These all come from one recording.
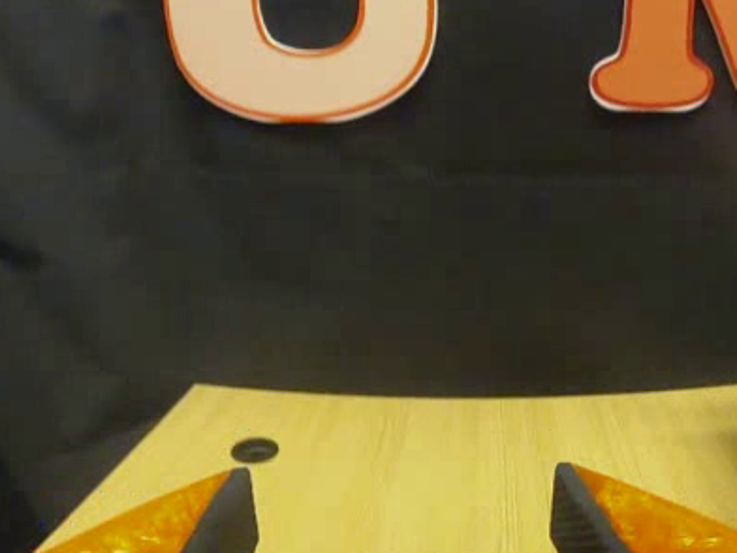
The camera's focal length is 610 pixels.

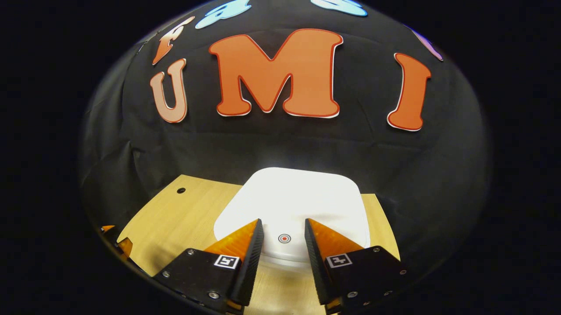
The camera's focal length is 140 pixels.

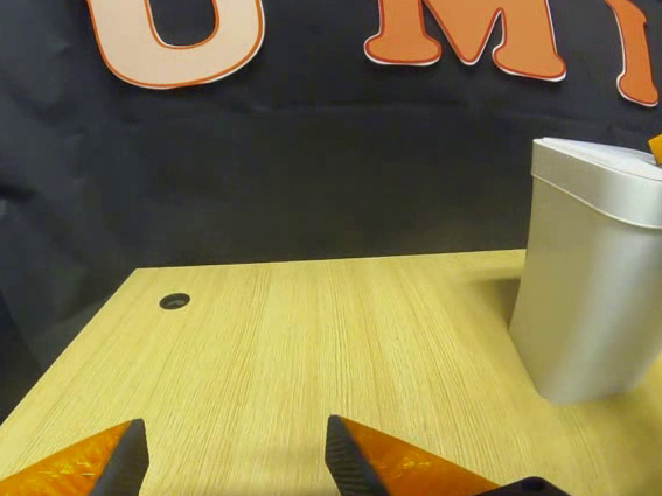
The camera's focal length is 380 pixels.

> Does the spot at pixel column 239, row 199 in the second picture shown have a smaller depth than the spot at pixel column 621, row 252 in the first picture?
yes
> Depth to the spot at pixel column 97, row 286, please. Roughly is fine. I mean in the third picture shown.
68 cm
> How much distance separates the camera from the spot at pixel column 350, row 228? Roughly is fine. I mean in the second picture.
15 cm
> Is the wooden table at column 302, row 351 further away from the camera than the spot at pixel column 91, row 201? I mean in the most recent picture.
no
